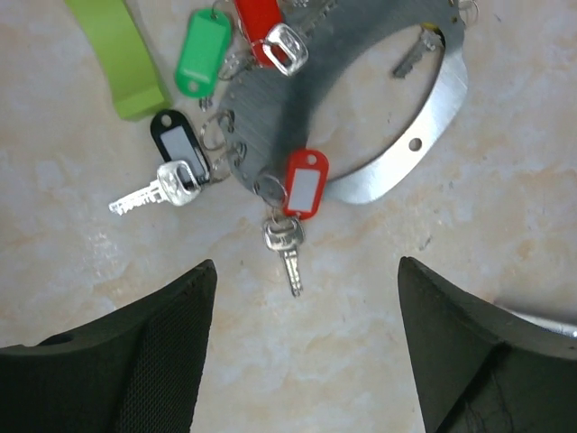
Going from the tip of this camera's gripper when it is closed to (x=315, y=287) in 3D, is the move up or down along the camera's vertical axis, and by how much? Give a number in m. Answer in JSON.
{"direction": "down", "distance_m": 0.026}

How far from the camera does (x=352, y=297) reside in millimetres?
254

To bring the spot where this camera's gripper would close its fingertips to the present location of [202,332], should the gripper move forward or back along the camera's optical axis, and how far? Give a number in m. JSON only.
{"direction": "back", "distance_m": 0.026}

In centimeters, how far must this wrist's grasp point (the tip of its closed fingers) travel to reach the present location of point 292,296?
10.6

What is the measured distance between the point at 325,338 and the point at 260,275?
0.204 ft

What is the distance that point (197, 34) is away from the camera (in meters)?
0.21

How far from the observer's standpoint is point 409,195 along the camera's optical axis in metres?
0.24

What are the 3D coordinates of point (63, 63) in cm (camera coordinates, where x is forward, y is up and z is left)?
(21.5, 8.2, 12.1)

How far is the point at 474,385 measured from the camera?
0.08 meters

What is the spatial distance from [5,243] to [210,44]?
0.16m

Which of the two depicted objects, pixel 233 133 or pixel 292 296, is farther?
pixel 292 296

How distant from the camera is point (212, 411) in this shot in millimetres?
260

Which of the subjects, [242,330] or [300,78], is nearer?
[300,78]

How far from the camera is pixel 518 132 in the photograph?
244 millimetres

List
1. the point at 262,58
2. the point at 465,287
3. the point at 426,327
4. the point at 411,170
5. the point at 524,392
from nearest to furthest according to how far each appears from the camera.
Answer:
the point at 524,392
the point at 426,327
the point at 262,58
the point at 411,170
the point at 465,287

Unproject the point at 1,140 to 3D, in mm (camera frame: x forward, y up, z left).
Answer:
(219, 42, 157)

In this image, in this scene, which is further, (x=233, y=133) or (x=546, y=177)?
(x=546, y=177)

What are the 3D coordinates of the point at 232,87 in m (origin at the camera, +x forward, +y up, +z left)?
(0.223, 0.073, 0.032)

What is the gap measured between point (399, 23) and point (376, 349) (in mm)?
208

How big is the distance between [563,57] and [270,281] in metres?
0.23

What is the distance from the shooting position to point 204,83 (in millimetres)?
219

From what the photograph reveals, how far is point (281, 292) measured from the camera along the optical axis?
24.9 centimetres

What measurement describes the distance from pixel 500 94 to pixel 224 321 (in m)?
0.23

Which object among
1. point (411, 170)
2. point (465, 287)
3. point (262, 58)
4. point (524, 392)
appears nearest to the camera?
point (524, 392)

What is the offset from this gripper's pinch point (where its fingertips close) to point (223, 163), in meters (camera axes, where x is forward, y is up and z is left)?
(0.082, 0.050, 0.046)

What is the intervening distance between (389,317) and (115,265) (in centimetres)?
17.7

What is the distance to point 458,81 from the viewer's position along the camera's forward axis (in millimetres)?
231
